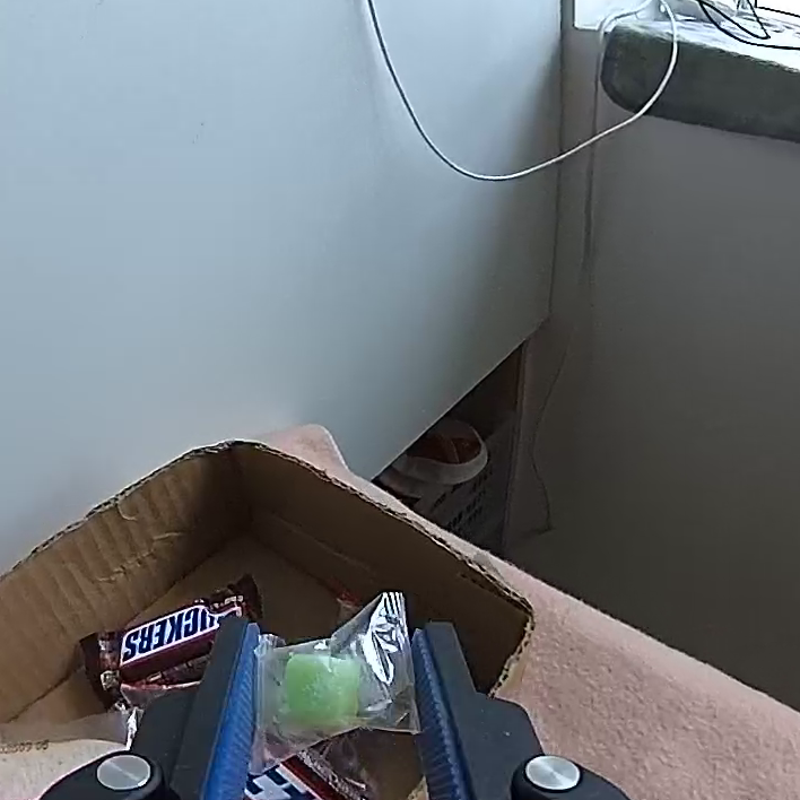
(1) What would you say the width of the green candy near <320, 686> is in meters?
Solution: approximately 0.013 meters
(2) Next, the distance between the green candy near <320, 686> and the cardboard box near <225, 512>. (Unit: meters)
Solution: approximately 0.216 meters
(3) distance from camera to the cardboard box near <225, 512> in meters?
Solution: approximately 0.327 meters
